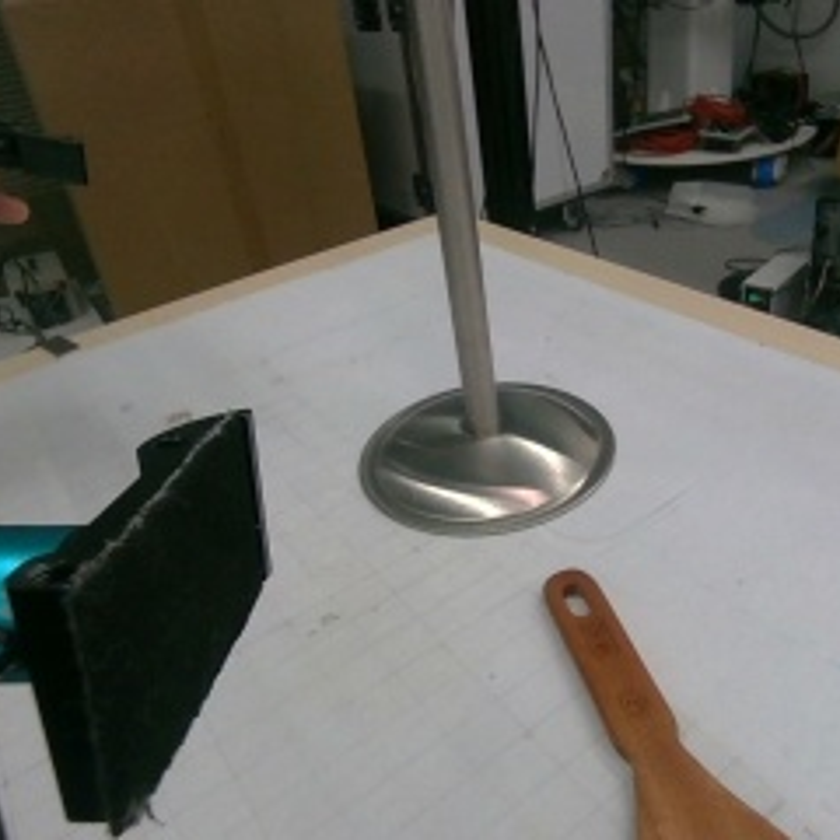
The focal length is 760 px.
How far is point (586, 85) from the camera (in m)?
2.597
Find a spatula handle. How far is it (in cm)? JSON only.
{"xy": [621, 684], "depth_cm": 28.9}
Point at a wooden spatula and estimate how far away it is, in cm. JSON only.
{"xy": [645, 743], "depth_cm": 26.8}
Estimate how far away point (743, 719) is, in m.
0.281
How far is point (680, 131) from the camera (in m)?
2.950
